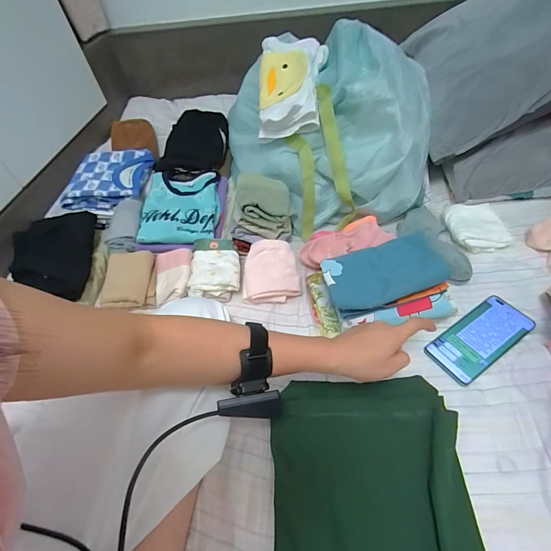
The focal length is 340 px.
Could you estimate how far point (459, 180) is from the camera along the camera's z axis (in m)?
0.665

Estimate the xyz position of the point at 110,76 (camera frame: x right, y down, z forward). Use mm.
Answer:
(-481, -581, 985)

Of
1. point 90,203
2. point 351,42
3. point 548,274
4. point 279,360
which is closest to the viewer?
point 279,360

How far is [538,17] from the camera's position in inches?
21.48

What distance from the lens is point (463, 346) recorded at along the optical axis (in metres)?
0.504

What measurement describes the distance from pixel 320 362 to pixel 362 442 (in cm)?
13.3

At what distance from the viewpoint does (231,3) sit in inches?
40.53

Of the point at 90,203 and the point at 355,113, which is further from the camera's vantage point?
the point at 90,203

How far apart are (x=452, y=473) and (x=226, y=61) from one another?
1078 millimetres

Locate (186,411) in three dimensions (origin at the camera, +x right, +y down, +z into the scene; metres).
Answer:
(-0.106, 0.163, 0.403)

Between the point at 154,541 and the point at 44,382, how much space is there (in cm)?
24.8

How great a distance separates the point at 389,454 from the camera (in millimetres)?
413

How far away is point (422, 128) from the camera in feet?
2.039

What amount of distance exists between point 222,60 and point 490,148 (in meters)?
0.744

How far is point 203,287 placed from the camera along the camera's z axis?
0.582 meters

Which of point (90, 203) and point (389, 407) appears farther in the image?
point (90, 203)

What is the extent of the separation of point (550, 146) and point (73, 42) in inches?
42.82

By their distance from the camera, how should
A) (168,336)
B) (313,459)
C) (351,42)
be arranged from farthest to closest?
(351,42), (313,459), (168,336)

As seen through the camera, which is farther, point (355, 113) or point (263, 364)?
point (355, 113)

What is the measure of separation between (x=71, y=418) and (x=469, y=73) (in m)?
0.831

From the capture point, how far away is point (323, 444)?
1.403 feet

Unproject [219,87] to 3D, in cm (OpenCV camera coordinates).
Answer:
(-17.4, -58.0, 104.1)

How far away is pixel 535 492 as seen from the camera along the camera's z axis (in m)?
0.389
